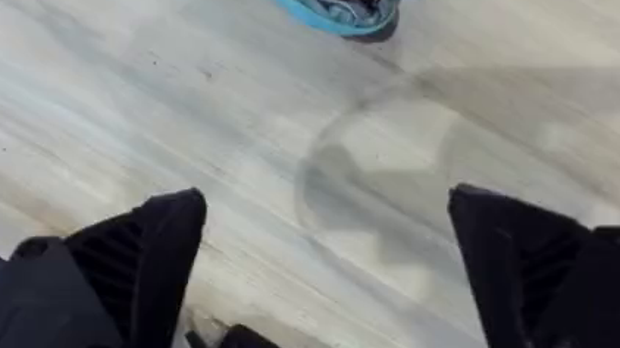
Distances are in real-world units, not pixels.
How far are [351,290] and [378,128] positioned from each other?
5.27 inches

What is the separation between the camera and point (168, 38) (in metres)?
0.423

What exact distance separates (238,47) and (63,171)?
185 mm

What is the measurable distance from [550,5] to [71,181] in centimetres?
40.2

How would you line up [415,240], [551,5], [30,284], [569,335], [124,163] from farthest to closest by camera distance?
[124,163]
[415,240]
[551,5]
[30,284]
[569,335]

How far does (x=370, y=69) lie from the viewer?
403 millimetres

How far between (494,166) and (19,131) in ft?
1.275

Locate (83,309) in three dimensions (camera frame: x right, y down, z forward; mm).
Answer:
(-50, 30, 121)

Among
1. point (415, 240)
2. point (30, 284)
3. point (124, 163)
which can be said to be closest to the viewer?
point (30, 284)

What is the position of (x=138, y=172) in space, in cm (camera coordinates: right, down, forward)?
(-14.1, -0.1, 44.9)

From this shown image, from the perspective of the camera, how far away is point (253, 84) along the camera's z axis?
419mm

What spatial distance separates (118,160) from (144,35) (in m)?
0.105

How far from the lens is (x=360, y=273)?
0.434m

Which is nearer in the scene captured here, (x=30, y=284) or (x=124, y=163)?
(x=30, y=284)

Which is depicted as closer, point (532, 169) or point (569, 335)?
point (569, 335)

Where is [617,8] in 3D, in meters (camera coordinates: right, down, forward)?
(0.214, -0.116, 0.367)

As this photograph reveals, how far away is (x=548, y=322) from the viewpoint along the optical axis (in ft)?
0.348

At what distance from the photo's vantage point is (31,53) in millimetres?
444

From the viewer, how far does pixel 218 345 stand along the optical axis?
0.468 m

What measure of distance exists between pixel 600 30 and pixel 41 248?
0.377m

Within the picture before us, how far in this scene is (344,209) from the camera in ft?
1.399

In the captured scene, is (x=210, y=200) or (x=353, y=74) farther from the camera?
(x=210, y=200)

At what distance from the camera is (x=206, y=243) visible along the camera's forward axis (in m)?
0.451
